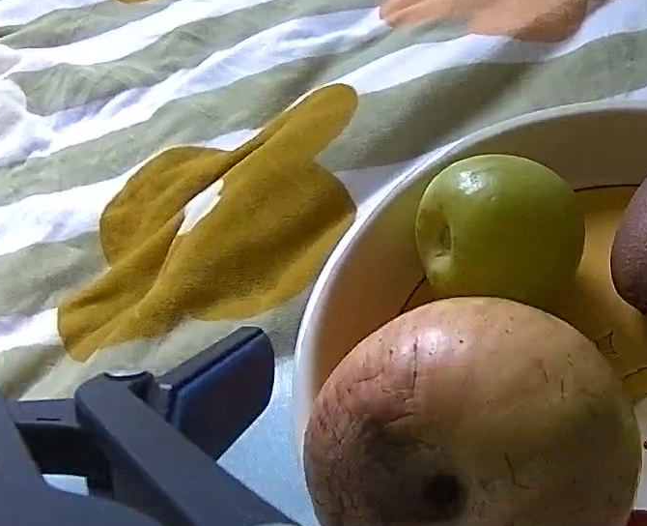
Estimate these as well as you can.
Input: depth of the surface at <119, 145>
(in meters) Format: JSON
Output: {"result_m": 0.691}
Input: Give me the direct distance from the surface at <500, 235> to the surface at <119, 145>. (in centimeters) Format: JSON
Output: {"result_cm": 56.0}
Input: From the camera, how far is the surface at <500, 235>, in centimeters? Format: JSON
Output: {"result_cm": 20.5}
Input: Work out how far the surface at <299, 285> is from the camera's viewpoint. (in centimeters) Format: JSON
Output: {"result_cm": 50.2}
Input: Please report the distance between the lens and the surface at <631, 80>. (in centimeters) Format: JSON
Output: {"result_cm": 55.3}
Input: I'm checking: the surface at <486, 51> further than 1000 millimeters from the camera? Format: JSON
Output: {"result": false}
